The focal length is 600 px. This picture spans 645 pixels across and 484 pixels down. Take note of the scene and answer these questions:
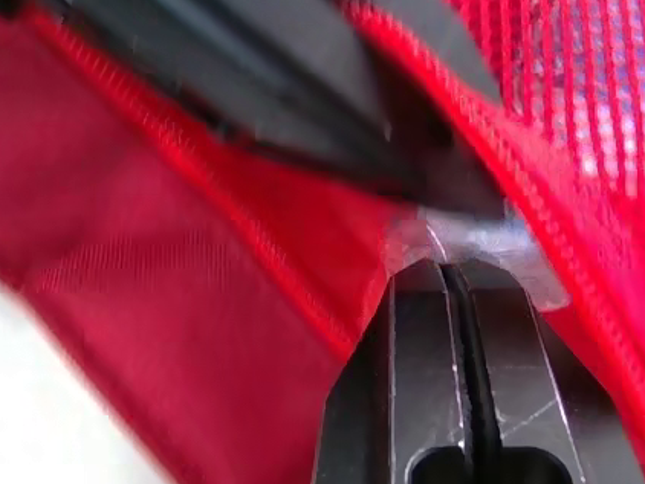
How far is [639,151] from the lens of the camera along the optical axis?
103 mm

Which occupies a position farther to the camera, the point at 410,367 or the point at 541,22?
the point at 541,22

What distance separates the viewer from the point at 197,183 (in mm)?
114

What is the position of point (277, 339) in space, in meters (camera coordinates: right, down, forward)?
(-0.008, 0.018, 0.109)

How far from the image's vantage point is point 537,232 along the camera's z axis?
0.065m

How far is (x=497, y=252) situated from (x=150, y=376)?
0.063 metres

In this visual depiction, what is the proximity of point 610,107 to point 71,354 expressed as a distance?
10.5 cm

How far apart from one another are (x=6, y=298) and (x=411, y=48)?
0.082m

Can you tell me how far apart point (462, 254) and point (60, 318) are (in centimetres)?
6.9

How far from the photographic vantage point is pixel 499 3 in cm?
11.2

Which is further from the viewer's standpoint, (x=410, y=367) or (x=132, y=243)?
(x=132, y=243)

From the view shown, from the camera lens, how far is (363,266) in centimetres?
10.8

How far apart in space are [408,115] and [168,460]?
7.0 cm

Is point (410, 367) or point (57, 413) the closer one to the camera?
point (410, 367)

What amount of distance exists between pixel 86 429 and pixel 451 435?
0.070 metres

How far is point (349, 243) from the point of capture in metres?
0.108

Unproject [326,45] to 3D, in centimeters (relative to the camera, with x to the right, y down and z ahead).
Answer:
(0.0, -2.2, 6.8)

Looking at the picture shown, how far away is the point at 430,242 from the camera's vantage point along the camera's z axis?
0.094m

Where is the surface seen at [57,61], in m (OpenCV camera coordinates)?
(-0.048, -0.033, 0.112)

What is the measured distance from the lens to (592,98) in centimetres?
10.6

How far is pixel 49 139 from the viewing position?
4.45 inches
